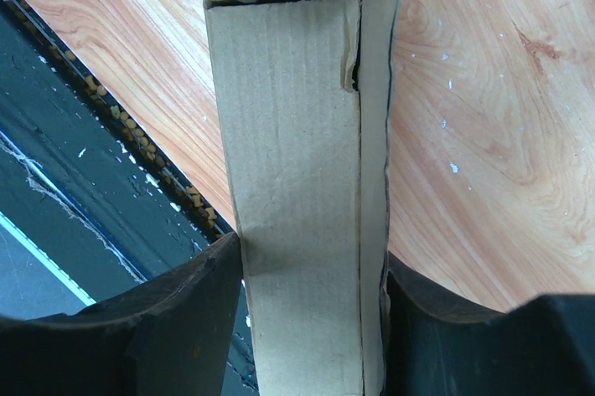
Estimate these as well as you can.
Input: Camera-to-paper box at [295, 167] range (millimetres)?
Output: 120 millimetres
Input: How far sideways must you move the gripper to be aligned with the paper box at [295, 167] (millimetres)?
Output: left 1 millimetre
